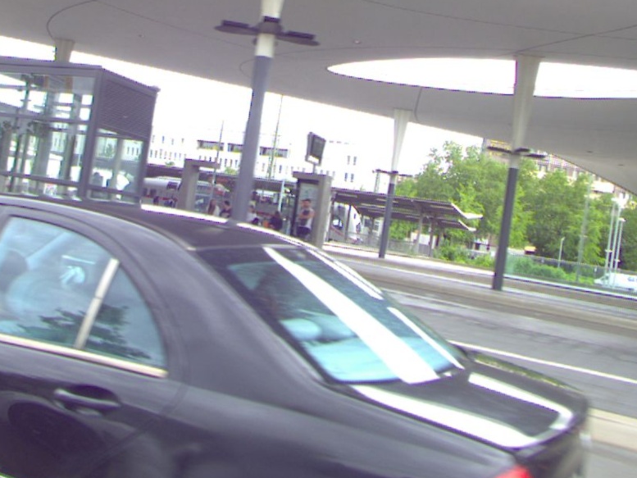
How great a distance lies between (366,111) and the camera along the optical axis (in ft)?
125

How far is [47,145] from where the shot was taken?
634 inches

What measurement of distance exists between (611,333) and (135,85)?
35.4 feet

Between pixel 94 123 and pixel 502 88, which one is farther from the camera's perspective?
pixel 502 88

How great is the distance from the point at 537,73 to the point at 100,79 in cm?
1488

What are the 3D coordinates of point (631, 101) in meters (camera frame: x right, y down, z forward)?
(11.13, -4.85, 30.87)

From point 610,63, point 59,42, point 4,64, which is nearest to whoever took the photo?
point 4,64

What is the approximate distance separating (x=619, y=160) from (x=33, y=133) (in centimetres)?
3328

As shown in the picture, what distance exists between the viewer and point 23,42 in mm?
32789

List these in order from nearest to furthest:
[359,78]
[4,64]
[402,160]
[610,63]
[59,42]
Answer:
[4,64]
[610,63]
[59,42]
[359,78]
[402,160]

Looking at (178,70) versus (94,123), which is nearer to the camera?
(94,123)

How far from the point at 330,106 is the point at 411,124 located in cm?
435

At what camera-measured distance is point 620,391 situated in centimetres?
854

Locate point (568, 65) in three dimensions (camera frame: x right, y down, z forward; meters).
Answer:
(7.77, -5.35, 26.68)

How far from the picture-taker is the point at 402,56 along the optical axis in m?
27.3

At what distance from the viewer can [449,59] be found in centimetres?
2771

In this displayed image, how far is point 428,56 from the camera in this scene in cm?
2672

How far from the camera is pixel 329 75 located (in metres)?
33.4

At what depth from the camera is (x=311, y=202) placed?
23601 mm

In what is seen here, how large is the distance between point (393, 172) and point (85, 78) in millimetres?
23667

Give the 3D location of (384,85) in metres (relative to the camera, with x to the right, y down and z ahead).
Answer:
(2.61, -6.17, 34.09)

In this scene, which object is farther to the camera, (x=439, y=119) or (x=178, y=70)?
(x=439, y=119)

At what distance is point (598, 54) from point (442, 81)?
1096 cm
